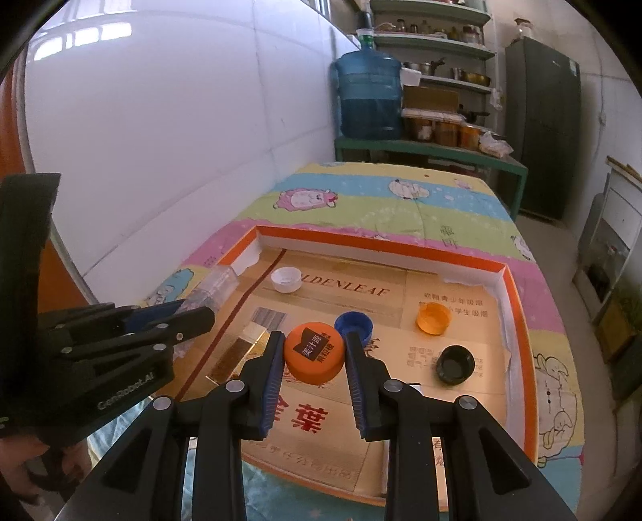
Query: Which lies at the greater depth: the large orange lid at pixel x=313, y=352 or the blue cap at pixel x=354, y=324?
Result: blue cap
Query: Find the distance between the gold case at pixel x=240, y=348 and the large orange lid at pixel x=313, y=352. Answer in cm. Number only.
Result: 9.3
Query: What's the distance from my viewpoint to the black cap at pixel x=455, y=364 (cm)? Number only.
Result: 15.9
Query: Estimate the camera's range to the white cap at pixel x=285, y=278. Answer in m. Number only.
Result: 0.248
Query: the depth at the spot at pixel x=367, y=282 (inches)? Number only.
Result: 9.8
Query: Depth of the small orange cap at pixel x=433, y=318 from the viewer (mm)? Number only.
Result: 196
